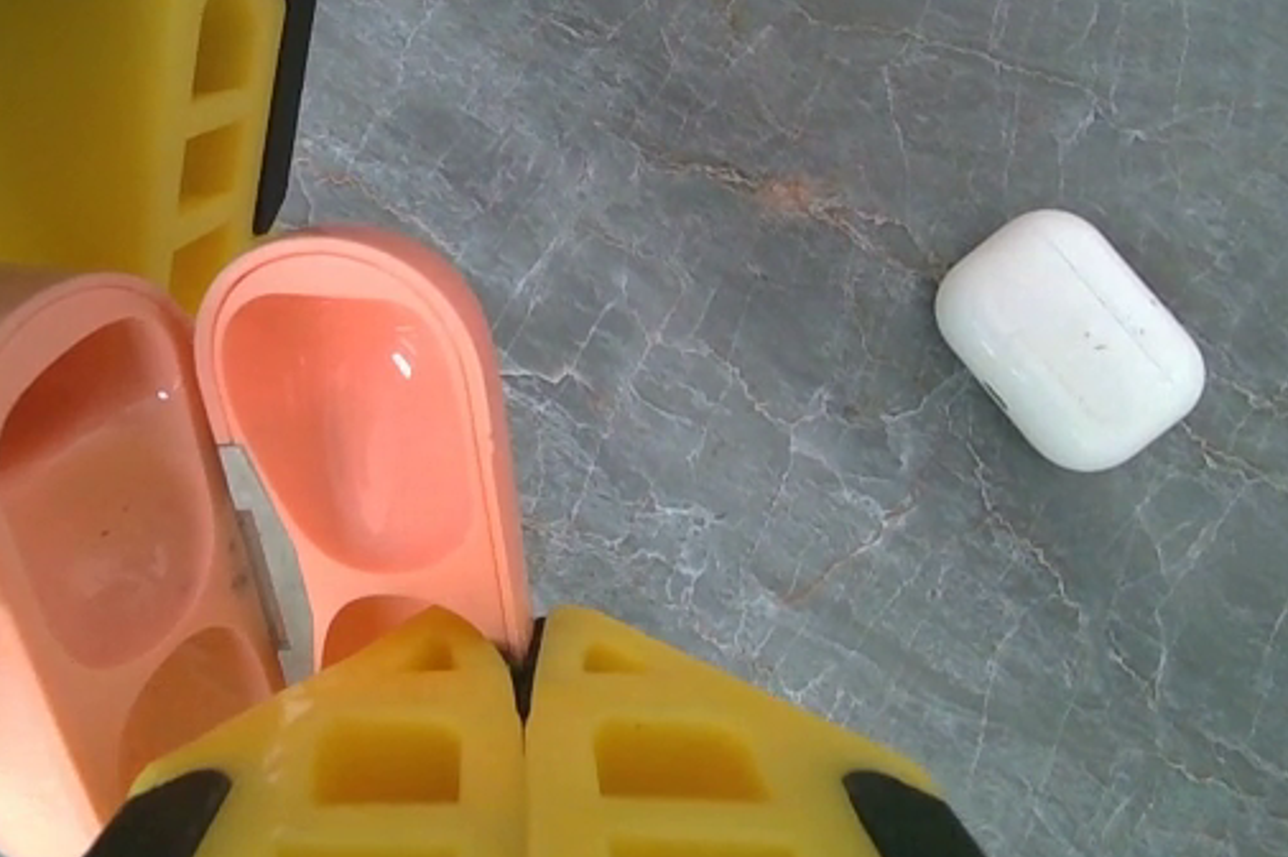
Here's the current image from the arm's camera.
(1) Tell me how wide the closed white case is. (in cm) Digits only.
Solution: 6
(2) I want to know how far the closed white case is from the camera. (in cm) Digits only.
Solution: 23
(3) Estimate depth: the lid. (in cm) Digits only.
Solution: 8
